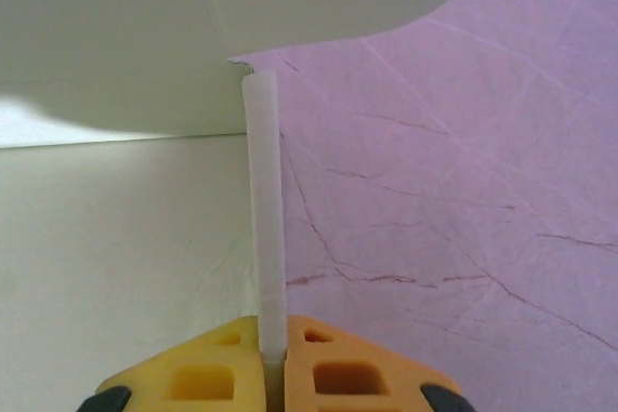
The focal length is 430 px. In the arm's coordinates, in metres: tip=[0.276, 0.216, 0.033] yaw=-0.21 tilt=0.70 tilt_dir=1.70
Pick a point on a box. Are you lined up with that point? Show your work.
Box: at (89, 244)
Spot straight below the gripper: (293, 328)
Gap right in the picture ≈ -0.061 m
Gap up in the picture ≈ 0.023 m
Picture right, in the arm's axes = (cos(yaw), sin(yaw)) = (cos(-0.21), sin(-0.21)) = (0.978, -0.208)
Picture up, in the arm's axes = (-sin(yaw), cos(yaw)) = (0.208, 0.978)
Move = gap right × picture right + gap up × picture up = -0.061 × (0.978, -0.208) + 0.023 × (0.208, 0.978) = (-0.055, 0.035) m
Goal = tip + move = (0.276, 0.216) + (-0.055, 0.035) = (0.221, 0.251) m
Distance to move = √((-0.055)² + 0.035²) = 0.065 m
Lined up (within 0.02 m)? 0.065 ≥ 0.02, so no
